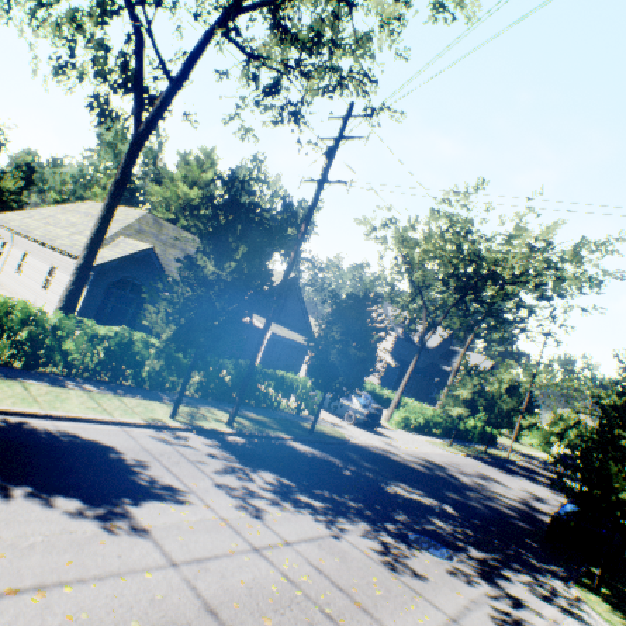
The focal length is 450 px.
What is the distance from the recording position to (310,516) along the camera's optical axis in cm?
1049

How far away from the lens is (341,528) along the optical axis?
1055 cm

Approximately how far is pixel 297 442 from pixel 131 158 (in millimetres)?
12196

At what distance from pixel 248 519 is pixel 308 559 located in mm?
1410

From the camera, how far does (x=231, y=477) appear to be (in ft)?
35.9

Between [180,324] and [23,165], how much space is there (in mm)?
59339

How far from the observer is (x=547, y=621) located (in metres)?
10.0

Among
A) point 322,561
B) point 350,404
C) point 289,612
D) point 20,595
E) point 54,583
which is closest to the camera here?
point 20,595

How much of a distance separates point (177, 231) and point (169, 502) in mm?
25726

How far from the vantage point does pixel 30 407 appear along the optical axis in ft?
32.8

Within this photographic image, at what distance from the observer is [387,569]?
9424mm

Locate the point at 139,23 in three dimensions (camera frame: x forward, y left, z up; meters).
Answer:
(15.96, 6.46, 10.79)

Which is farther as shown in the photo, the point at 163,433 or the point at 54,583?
the point at 163,433

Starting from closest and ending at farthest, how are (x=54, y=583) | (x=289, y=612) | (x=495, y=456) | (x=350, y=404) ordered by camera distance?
(x=54, y=583)
(x=289, y=612)
(x=350, y=404)
(x=495, y=456)

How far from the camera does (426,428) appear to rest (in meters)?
34.8

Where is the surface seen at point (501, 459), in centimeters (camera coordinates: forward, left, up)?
(3841, -1539, -1195)

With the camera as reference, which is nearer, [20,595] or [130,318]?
[20,595]

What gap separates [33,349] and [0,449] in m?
5.25

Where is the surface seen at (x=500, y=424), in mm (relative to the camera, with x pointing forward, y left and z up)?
(37516, -14978, -8889)

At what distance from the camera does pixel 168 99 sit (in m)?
15.8

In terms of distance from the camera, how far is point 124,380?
14886 millimetres

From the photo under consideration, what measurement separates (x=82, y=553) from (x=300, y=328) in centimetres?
3063

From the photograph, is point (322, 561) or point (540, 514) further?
point (540, 514)
